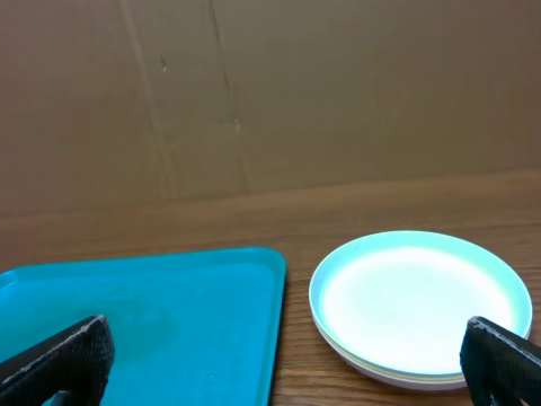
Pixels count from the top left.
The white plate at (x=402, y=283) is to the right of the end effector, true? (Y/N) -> Y
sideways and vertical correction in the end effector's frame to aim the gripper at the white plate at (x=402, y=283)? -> right 4.6 in and down 6.1 in
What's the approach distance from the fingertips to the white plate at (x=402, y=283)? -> 8.9 in
